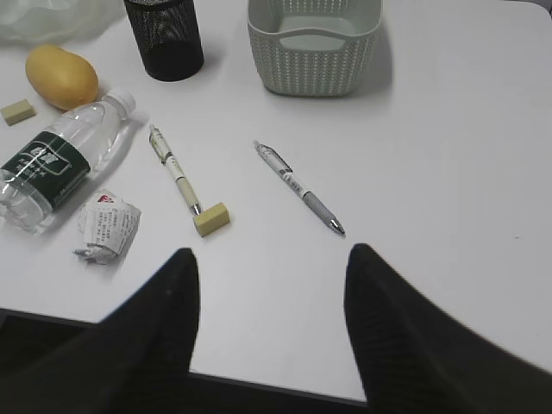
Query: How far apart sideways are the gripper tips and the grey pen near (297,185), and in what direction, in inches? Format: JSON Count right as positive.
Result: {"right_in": 1.1}
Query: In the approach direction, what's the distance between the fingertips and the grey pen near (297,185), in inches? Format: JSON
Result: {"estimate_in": 11.1}
